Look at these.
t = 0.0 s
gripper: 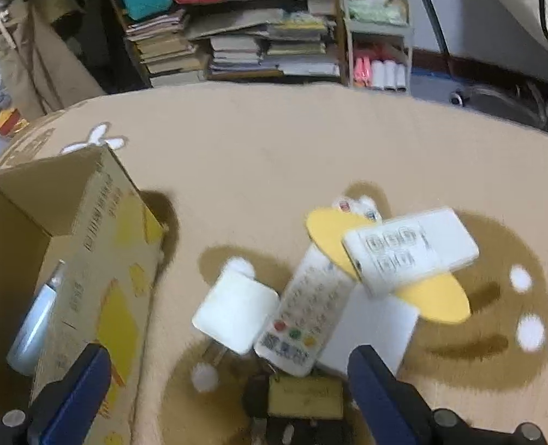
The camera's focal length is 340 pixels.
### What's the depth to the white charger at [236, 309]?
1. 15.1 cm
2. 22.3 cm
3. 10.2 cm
2. 22.3 cm

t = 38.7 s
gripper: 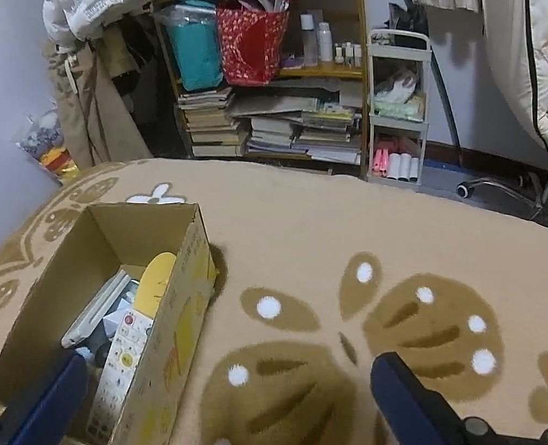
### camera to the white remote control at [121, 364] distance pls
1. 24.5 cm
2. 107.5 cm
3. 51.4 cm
1. 24.5 cm

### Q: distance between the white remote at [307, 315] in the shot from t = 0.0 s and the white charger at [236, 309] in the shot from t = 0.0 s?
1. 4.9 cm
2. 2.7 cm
1. 4.9 cm

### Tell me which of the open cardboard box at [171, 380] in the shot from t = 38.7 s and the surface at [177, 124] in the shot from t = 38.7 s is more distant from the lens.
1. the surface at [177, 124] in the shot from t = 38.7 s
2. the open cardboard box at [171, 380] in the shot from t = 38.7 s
1. the surface at [177, 124] in the shot from t = 38.7 s

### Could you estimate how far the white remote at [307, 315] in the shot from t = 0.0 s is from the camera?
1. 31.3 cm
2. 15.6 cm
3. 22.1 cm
3. 22.1 cm

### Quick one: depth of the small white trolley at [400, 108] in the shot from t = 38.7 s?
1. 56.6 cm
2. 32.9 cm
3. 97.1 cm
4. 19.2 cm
3. 97.1 cm

